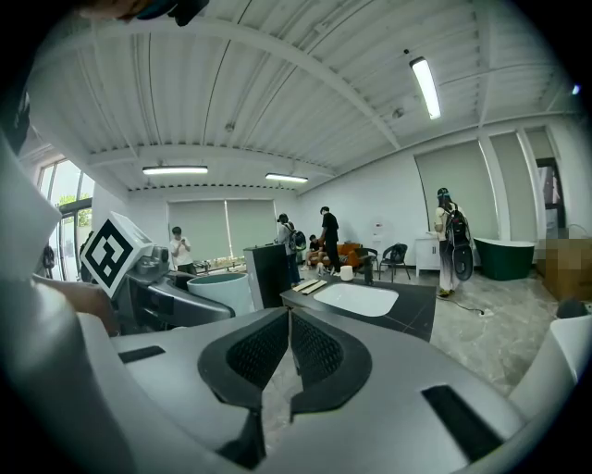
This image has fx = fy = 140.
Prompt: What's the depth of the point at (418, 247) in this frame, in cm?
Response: approx. 207.2 cm

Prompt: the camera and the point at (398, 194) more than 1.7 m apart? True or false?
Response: true

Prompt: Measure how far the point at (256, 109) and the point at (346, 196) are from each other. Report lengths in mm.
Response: approx. 3018 mm

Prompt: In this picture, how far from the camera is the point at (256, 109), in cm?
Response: approx. 142.0 cm

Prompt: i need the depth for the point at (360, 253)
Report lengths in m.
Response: approx. 2.827 m

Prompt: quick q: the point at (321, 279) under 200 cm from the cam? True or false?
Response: true

